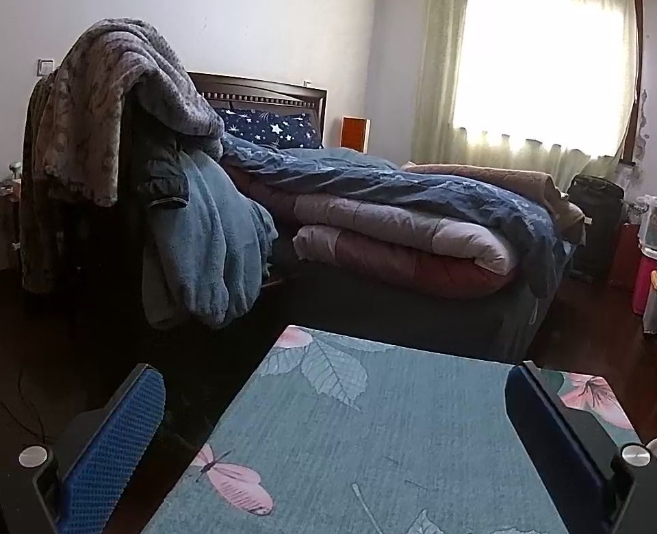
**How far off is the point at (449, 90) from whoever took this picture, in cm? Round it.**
327 centimetres.

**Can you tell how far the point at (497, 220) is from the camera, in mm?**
832 millimetres.

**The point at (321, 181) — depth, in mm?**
1085 millimetres.

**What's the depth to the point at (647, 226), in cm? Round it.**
206 centimetres.

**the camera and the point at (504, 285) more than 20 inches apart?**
Yes.

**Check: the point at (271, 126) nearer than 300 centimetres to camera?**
Yes.

